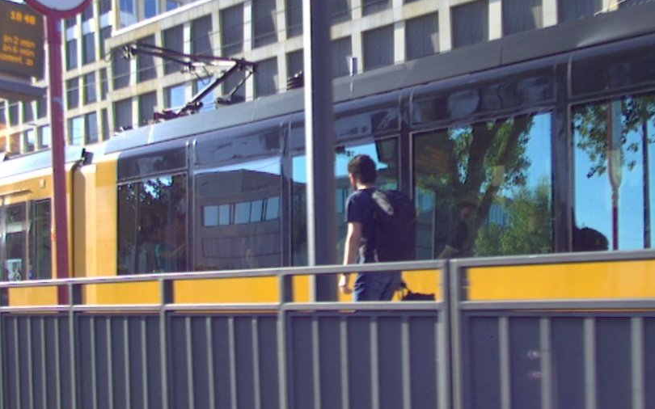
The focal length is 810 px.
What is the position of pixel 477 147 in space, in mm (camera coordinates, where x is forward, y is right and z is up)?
(10601, 1923, 685)

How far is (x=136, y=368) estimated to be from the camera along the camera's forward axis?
3518mm

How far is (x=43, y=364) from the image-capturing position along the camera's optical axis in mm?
3934

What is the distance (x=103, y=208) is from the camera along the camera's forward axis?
37.5ft

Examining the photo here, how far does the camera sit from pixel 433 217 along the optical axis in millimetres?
5891

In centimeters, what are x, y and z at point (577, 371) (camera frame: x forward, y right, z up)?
(225, 70, -46)

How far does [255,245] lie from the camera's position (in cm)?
973

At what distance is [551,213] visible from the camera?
7160 millimetres

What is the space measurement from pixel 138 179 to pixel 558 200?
5.93m

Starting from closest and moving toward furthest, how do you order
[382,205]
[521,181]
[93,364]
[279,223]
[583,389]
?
[583,389]
[93,364]
[382,205]
[279,223]
[521,181]

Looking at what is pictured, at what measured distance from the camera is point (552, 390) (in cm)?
226

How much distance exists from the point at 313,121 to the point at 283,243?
622cm

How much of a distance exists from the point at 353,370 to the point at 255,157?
702 cm

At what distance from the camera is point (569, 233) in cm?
716

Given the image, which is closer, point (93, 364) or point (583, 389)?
point (583, 389)

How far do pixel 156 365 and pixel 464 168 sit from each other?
785 centimetres

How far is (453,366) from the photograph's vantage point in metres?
2.47

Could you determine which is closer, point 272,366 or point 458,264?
point 458,264

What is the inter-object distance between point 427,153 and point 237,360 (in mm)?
8193

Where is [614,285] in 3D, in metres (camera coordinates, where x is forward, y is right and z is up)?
(6.80, 2.39, -0.67)

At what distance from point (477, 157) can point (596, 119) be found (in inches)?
61.3

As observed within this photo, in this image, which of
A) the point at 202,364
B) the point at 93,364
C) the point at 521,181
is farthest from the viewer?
the point at 521,181
